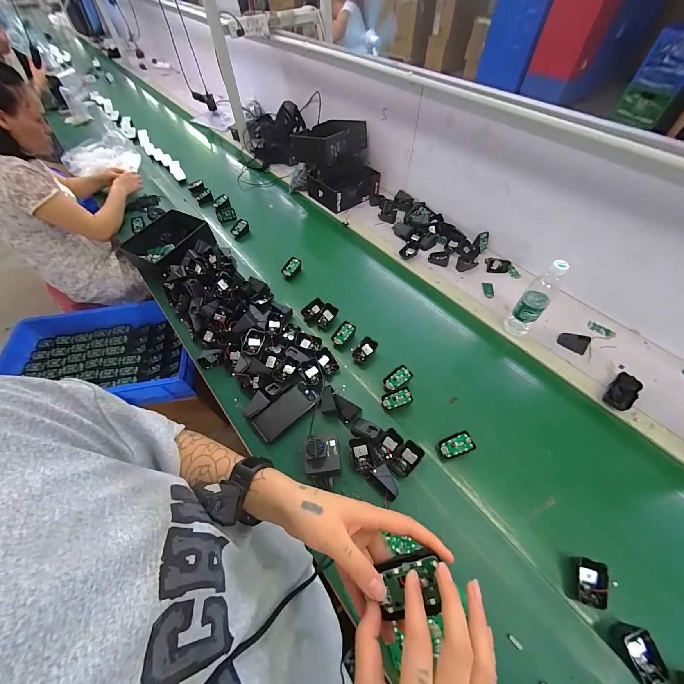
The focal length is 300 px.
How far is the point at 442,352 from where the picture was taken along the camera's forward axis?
30.82 inches

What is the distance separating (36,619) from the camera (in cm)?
14.2

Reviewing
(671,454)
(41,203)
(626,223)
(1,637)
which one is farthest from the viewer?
(41,203)

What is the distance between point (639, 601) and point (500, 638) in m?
0.269

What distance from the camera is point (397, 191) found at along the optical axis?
1.260 m

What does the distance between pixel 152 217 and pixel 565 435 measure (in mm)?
1490

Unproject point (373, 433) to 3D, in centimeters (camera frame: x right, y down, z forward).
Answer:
(6.8, 19.9, 64.2)

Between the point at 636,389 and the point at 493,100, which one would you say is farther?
the point at 493,100

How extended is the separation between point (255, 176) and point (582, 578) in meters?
1.685

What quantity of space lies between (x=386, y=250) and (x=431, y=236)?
17.3 centimetres

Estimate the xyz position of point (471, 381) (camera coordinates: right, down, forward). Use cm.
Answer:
(32.1, 9.9, 73.3)

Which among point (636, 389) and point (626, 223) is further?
point (626, 223)

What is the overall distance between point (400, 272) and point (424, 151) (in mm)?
492

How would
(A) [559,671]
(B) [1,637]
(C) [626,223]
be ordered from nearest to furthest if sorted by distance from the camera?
(B) [1,637]
(A) [559,671]
(C) [626,223]

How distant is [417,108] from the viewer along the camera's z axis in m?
1.008

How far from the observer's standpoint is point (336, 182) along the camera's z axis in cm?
115.9

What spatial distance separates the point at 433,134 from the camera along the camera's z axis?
1.023 metres

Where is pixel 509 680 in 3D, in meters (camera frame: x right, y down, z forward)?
(0.261, 0.528, 0.461)

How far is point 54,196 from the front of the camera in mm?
1008

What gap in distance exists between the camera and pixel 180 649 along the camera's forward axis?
0.630 feet

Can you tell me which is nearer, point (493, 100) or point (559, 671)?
point (559, 671)

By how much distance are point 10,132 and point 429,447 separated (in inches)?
62.30

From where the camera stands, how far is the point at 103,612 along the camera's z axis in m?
0.168
